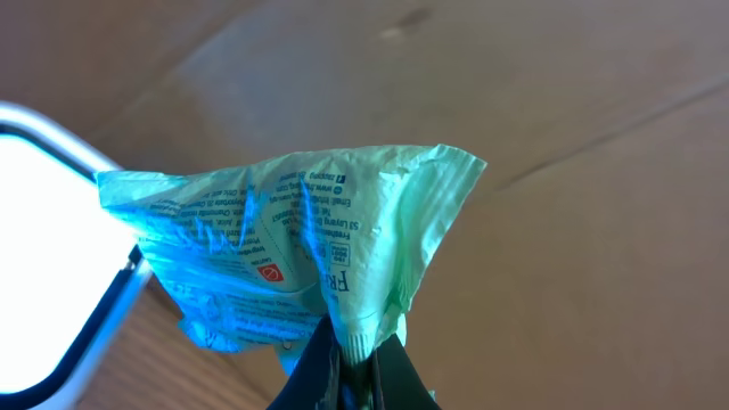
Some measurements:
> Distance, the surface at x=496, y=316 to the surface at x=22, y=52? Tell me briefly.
My estimate is 304 millimetres.
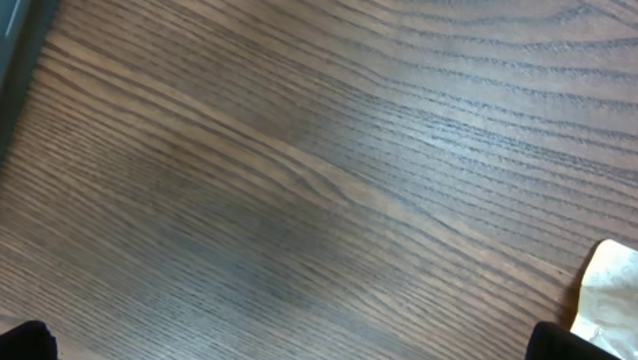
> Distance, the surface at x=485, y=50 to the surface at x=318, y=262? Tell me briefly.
My estimate is 139 millimetres.
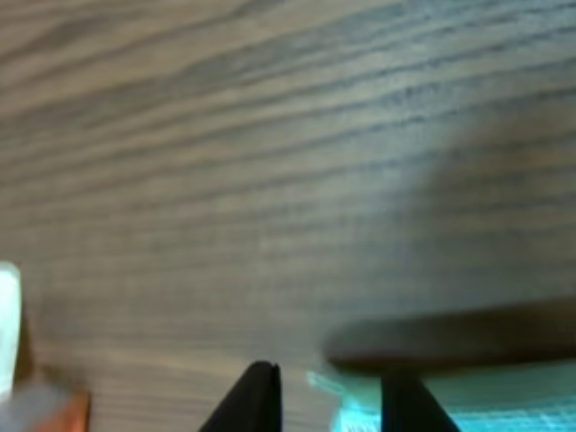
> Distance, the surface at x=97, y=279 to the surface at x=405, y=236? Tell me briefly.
My estimate is 116 millimetres.
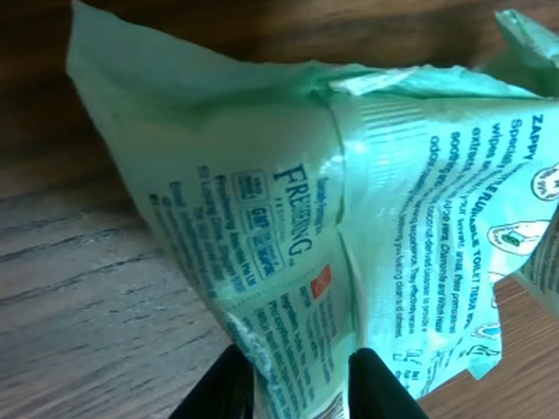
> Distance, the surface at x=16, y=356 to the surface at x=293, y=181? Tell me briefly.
My estimate is 75 millimetres.
